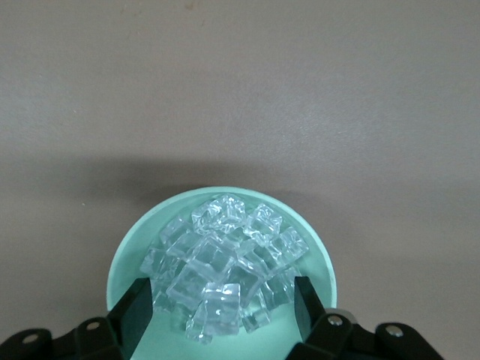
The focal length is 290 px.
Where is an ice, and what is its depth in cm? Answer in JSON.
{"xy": [264, 221], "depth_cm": 17.7}
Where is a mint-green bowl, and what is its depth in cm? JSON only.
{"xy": [272, 341], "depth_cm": 19.1}
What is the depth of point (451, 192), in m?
0.216
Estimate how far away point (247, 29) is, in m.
0.204
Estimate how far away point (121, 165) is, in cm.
21.2
